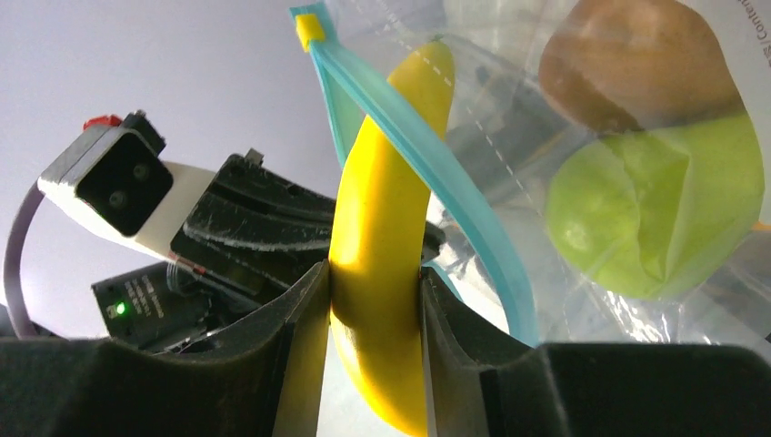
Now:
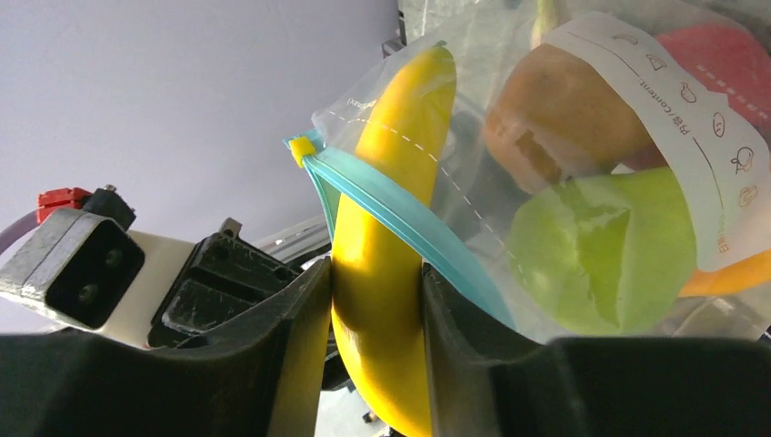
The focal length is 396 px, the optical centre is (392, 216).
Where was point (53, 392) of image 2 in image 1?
on the gripper
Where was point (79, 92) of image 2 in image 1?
[164, 94]
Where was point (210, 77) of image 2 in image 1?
[269, 71]
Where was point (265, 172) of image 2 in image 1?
[324, 159]
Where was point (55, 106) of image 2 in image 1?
[147, 108]
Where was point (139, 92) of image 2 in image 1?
[211, 90]
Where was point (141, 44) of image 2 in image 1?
[209, 46]
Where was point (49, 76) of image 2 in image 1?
[141, 81]
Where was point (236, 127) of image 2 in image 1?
[295, 116]
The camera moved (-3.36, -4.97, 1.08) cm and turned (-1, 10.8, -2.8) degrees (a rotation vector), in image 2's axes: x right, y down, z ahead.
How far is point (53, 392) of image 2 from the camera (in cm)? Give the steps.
Match in image 1: it moves with the camera, so can't triangulate
Estimated depth ≈ 3.0 cm
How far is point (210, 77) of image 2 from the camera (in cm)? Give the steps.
Match in image 1: (269, 71)
Lens distortion: small
Without the rotation = (269, 71) rotated by (1, -10.8, 2.8) degrees = (188, 43)
Parallax in y = 43 − 77 = -34 px
Pixels from centre = 43 − 216 = -173 px
Depth = (focal length × move down − pixels from centre × move ahead) / parallax = (396 × (-4.97) − (-173) × 1.08) / (-34) = (-1968.12 − (-186.84)) / (-34) = -1781.28 / (-34) = 52.4 cm
